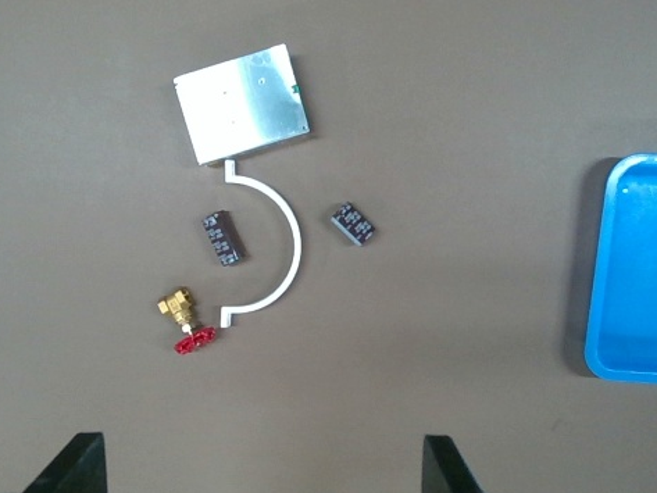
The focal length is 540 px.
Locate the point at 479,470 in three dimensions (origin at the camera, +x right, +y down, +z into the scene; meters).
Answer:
(0.192, 0.284, 0.685)

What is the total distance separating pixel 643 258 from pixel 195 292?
53.8 centimetres

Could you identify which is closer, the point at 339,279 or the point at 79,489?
the point at 79,489

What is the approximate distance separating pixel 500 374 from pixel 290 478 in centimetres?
29.6

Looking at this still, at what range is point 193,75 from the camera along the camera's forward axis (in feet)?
1.926

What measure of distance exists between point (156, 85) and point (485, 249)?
1.432 feet

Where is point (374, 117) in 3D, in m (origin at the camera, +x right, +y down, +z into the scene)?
(0.053, -0.151, 0.637)

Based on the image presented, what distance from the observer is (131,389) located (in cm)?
66.4

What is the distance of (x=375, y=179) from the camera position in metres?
0.645

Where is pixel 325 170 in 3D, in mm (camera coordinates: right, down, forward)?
(-4, -90, 642)

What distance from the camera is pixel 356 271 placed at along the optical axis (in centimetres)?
65.6

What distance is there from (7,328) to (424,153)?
55.9 cm

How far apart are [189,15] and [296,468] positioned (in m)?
0.568

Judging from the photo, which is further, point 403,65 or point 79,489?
point 403,65

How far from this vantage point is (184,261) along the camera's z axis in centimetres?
65.0

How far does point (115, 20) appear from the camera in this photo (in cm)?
61.8

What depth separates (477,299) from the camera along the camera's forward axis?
2.173ft

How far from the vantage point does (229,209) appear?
0.644m

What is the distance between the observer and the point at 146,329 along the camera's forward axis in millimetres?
657

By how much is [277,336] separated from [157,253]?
0.179 metres
